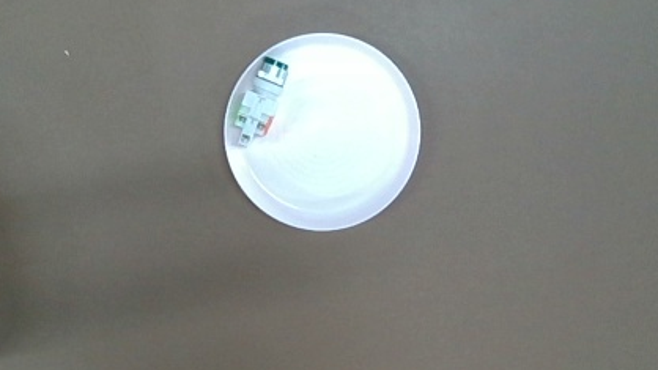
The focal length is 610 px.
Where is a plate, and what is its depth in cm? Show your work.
Pixel: (348, 161)
Endpoints: (224, 132), (421, 132)
Apparent span = 421 - 224 = 197 px
Real span ≈ 18.5 cm
Depth = focal length * real span / apparent span = 610 * 18.5 / 197 = 57.3 cm
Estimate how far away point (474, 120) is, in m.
0.59
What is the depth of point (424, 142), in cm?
59.1
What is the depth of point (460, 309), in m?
0.63
